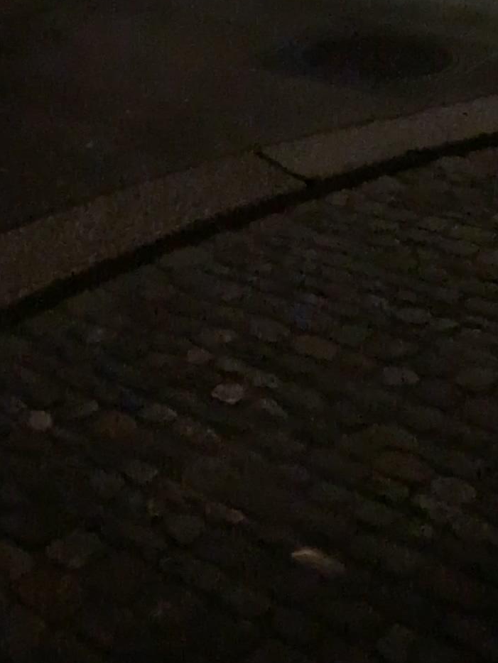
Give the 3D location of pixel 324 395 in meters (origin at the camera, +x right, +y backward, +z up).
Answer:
(0.16, -2.46, -0.14)

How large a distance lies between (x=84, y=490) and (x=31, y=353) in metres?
0.55

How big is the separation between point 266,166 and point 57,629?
78.9 inches

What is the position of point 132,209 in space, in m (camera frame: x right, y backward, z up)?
(-0.34, -3.27, 0.36)

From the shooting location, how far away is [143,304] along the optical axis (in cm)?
284

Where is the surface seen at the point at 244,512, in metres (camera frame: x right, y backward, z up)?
(-0.01, -2.12, -0.33)

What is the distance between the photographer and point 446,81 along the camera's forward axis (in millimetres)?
4290

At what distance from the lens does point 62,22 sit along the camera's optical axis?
4714 millimetres

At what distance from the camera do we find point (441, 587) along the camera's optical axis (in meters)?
1.93

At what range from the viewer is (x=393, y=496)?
2149mm

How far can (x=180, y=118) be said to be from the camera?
3.86 metres

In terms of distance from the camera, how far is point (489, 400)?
7.93ft

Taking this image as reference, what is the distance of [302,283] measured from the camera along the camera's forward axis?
2.93 meters

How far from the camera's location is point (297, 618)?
6.12 ft
